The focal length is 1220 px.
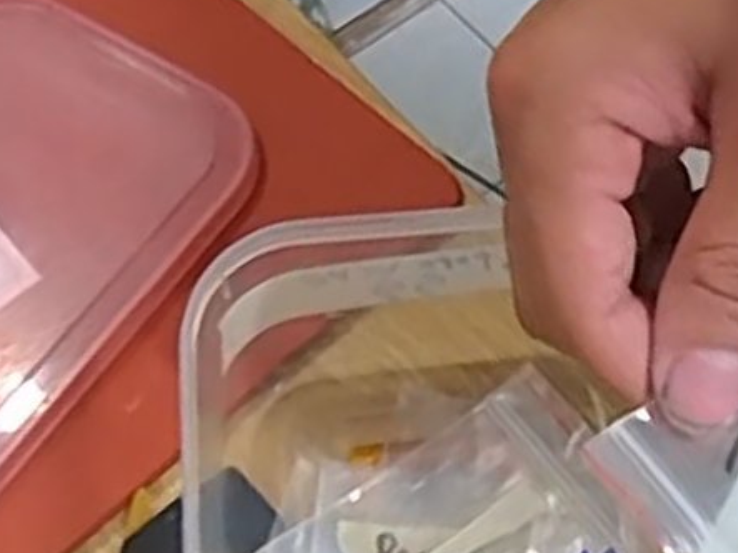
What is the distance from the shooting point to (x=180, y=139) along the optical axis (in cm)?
39.6

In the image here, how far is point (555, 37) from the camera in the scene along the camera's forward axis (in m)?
0.227

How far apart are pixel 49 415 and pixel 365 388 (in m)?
0.090

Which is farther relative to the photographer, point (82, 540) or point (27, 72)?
point (27, 72)

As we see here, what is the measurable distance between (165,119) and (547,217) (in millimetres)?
200

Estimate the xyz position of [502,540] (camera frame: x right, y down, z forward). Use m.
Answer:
(0.035, 0.069, 0.332)

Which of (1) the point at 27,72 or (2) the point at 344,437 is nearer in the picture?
(2) the point at 344,437

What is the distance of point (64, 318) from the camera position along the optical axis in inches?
14.41

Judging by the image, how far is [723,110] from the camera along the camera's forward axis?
22.8cm

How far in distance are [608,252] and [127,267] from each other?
0.600 feet

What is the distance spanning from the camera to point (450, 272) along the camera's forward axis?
0.340m

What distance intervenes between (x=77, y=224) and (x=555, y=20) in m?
0.203

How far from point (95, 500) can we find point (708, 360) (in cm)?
18.5

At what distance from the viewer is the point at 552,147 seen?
0.753 ft

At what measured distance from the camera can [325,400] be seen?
1.187 feet

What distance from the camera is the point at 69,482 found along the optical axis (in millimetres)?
348

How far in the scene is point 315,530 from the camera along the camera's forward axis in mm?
330

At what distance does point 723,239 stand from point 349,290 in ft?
0.443

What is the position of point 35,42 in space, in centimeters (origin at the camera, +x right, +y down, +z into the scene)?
(-11.5, -8.1, 41.9)

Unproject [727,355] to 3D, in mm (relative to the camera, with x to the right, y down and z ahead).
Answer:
(68, 15, 235)
